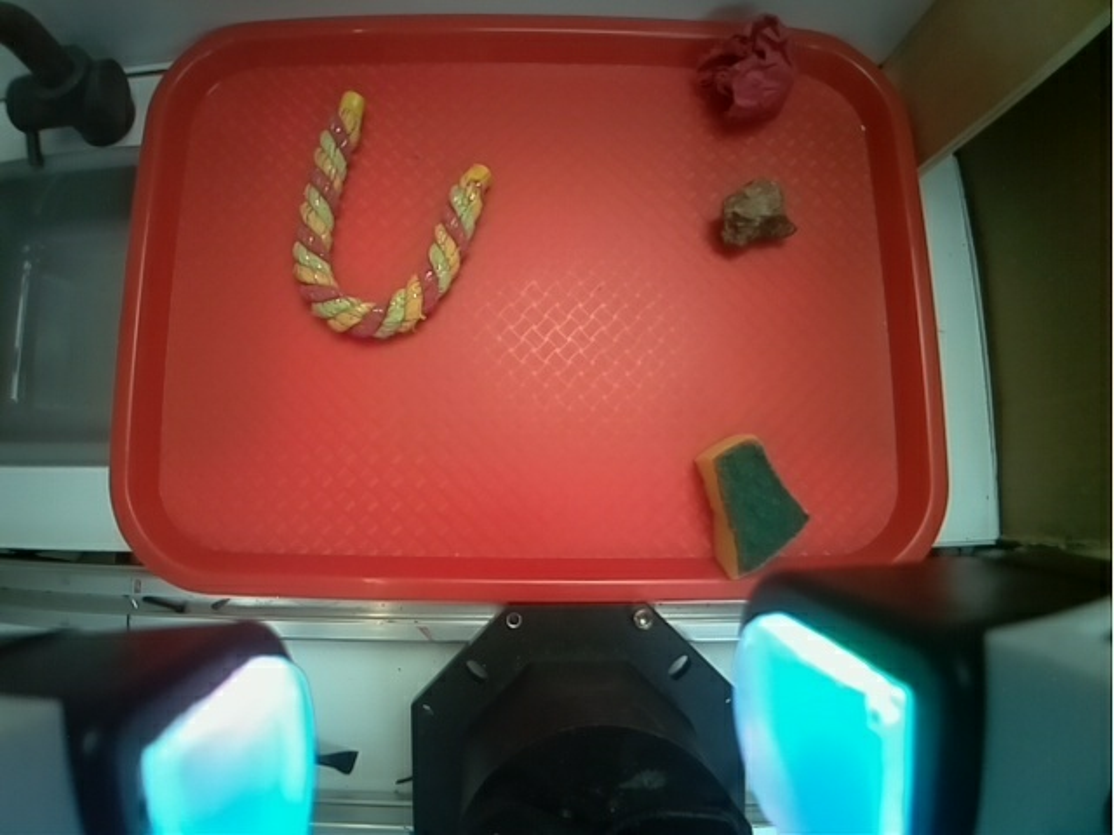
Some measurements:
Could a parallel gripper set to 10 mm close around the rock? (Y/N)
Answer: N.
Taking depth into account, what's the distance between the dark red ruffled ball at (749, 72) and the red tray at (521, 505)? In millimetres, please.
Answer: 251 mm.
